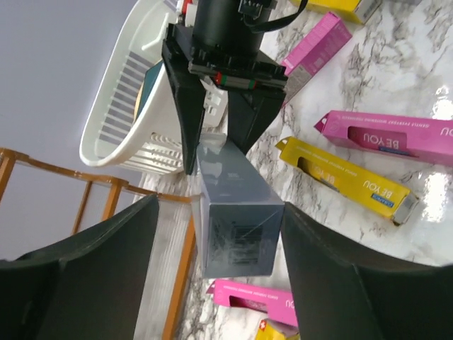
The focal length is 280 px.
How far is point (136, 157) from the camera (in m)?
0.50
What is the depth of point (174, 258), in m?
0.53
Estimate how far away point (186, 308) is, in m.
0.47
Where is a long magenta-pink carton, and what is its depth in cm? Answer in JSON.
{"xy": [422, 139], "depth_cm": 25.7}
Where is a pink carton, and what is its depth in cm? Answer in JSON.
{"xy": [329, 35], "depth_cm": 37.7}
